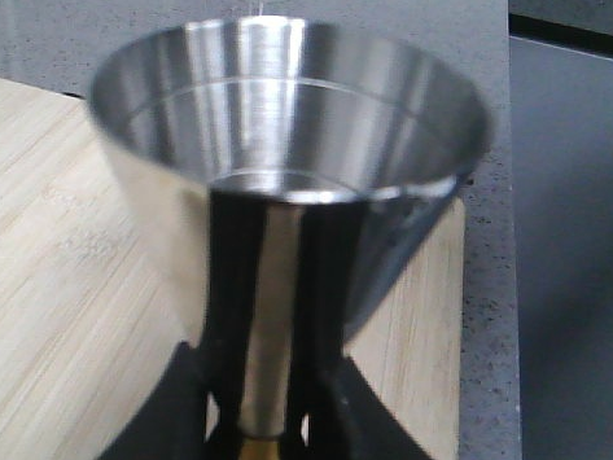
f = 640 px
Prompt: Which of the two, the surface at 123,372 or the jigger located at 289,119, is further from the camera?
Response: surface at 123,372

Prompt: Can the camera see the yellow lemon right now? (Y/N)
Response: N

